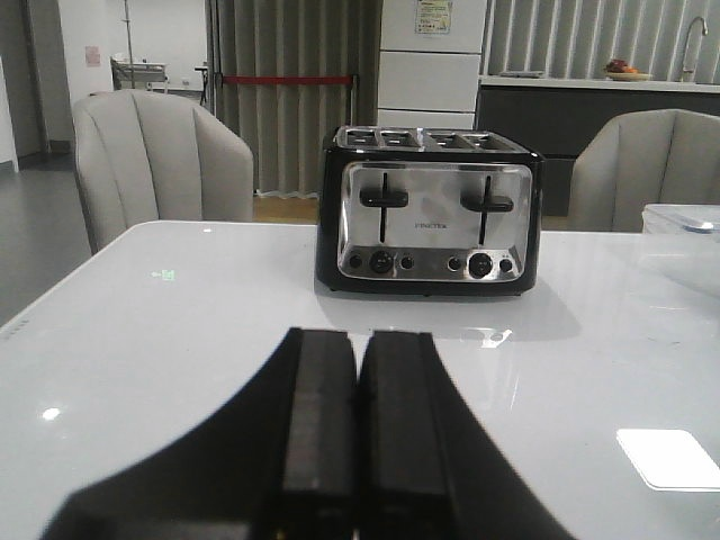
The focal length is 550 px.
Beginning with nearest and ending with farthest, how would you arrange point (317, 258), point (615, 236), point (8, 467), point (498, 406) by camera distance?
1. point (8, 467)
2. point (498, 406)
3. point (317, 258)
4. point (615, 236)

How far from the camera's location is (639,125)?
1.63 m

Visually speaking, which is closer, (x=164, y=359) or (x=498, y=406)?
(x=498, y=406)

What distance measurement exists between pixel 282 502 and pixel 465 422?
3.1cm

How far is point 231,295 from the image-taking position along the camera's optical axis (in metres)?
0.65

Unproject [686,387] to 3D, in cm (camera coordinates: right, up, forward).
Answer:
(28.9, -12.6, 49.3)

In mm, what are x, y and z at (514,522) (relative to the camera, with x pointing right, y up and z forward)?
(18, -33, 67)

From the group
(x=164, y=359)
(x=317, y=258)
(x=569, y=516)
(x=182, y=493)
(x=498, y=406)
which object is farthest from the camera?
(x=317, y=258)

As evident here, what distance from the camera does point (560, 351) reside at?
545 mm

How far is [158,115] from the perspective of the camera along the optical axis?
1.52 meters

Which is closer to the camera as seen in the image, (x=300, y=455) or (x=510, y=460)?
(x=300, y=455)

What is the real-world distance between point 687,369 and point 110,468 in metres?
0.50

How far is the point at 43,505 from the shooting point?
0.34 meters

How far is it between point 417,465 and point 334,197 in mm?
547

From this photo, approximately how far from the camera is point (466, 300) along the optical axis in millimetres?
655

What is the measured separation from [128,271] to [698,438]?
2.070 feet

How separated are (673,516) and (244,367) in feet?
1.12

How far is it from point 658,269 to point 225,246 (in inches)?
24.19

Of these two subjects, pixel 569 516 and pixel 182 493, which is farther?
pixel 569 516

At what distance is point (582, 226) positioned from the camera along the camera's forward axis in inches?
65.40

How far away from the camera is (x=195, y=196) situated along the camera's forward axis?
5.270ft

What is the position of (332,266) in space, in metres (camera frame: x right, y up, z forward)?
(-0.033, -0.025, 0.638)

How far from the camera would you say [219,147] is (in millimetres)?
1590
